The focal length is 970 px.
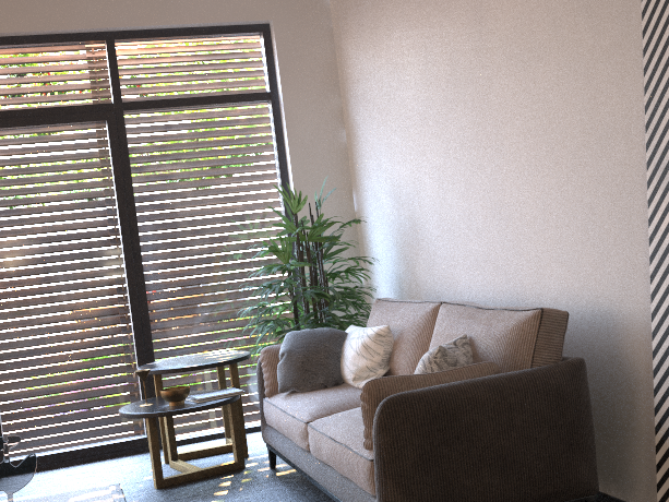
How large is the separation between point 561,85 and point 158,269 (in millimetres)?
3606

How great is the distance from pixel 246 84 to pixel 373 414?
12.7 feet

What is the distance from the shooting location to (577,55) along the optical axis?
3.95m

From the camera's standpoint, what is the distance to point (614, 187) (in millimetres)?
3806

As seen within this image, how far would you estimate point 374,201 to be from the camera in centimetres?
662

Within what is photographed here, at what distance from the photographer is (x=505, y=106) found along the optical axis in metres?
4.61

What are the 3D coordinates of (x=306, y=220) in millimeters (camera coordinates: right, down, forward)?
(-191, -203, 6545)

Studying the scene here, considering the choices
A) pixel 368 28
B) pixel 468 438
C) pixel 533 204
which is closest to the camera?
pixel 468 438

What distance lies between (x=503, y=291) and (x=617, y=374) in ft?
3.34

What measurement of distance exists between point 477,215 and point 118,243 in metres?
2.83

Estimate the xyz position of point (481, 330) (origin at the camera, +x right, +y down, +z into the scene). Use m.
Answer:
(0.64, 0.34, 4.17)

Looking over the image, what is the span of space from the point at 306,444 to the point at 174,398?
1.25m

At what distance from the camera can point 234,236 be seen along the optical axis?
6.99 m

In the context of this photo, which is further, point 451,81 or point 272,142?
point 272,142

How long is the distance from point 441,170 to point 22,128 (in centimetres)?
297

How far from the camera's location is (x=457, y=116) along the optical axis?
16.9 ft

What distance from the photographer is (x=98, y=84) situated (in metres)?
6.75

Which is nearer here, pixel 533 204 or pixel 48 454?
pixel 533 204

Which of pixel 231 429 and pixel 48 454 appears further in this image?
pixel 48 454

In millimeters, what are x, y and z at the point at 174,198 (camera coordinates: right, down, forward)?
(-1135, -375, 6877)

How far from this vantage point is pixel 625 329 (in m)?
3.85

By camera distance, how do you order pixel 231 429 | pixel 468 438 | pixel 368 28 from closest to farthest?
pixel 468 438 < pixel 231 429 < pixel 368 28

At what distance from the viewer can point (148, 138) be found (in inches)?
269
